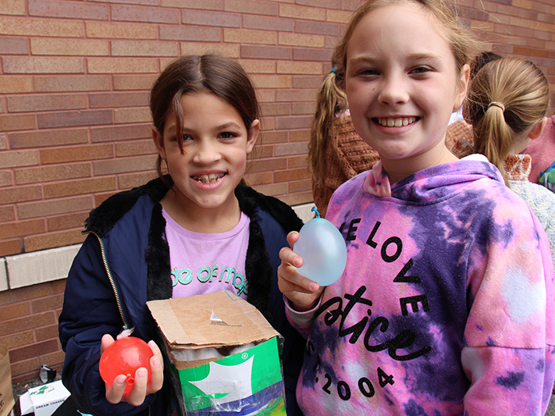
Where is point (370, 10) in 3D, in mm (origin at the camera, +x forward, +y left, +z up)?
(1211, -262, 556)

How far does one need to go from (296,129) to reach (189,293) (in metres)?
2.81

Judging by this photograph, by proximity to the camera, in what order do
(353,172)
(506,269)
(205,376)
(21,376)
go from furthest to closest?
(21,376) > (353,172) > (205,376) > (506,269)

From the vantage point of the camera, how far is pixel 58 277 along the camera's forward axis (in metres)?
3.12

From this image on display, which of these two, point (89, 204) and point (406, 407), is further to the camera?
point (89, 204)

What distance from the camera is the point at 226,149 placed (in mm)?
1622

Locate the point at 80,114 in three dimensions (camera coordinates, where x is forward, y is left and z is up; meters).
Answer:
(3.05, 1.39, 0.66)

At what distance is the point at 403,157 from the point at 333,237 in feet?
0.98

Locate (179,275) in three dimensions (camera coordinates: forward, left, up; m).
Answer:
(1.62, 0.37, -0.25)

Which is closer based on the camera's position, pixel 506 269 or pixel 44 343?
pixel 506 269

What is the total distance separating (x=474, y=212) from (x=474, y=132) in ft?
4.41

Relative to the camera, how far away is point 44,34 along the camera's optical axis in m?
2.83

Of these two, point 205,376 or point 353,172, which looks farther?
point 353,172

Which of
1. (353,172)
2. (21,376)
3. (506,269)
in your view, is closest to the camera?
(506,269)

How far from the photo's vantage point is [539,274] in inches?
38.3

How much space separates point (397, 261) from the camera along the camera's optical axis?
1159 mm

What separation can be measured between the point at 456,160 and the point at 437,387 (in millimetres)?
631

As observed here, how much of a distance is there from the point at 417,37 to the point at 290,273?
0.72 meters

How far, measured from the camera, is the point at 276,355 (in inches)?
48.4

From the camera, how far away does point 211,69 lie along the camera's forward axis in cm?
166

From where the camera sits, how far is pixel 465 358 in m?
1.04

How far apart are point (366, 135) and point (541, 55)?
20.9 ft

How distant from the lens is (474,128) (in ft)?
7.32
